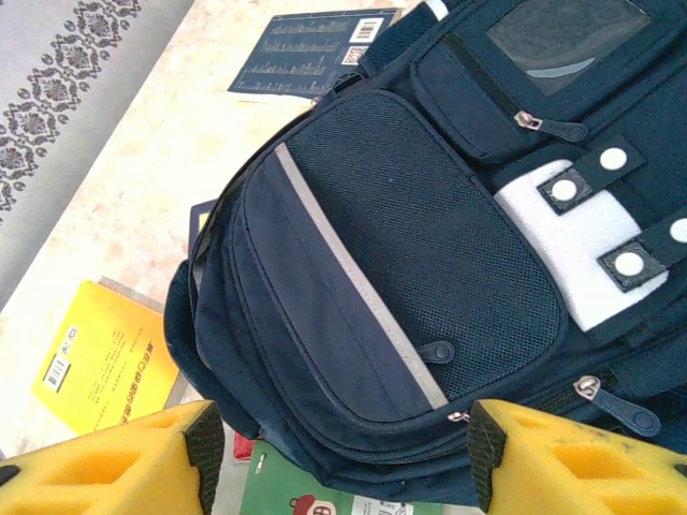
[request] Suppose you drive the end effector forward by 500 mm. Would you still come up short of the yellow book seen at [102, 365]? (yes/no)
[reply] No.
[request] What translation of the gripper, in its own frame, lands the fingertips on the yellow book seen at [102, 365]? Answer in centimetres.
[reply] left: 25.3, down: 21.7, forward: 28.2
